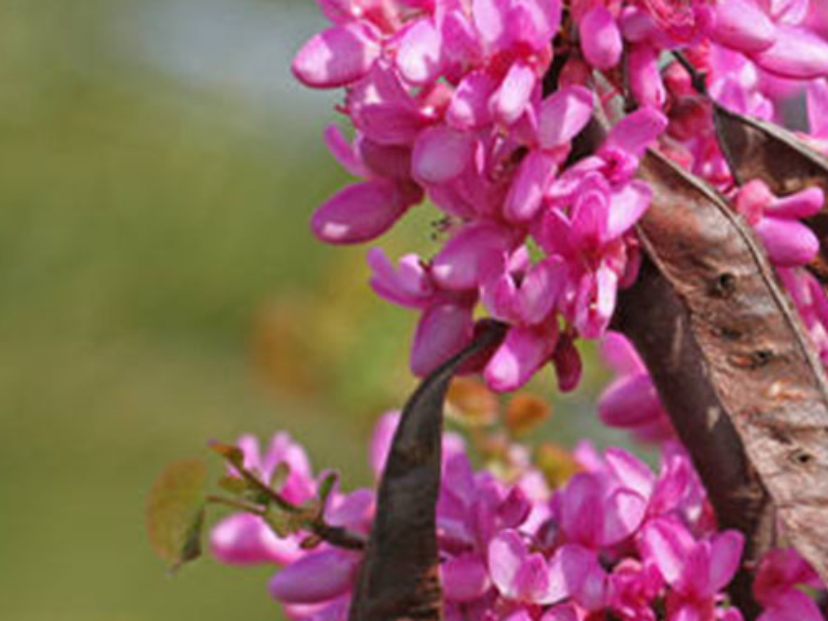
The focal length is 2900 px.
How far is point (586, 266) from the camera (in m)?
0.40
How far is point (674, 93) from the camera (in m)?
0.42
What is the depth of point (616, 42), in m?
0.40
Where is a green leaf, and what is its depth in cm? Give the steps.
Location: (178, 511)
Edges: (172, 570), (186, 458)
Size in the image = √((186 - 172)² + (570 - 458)²) = 113 px
Real size ≈ 1.7 cm
Depth = focal length × real size / size in the image = 2900 × 1.7 / 113 = 43.6 cm
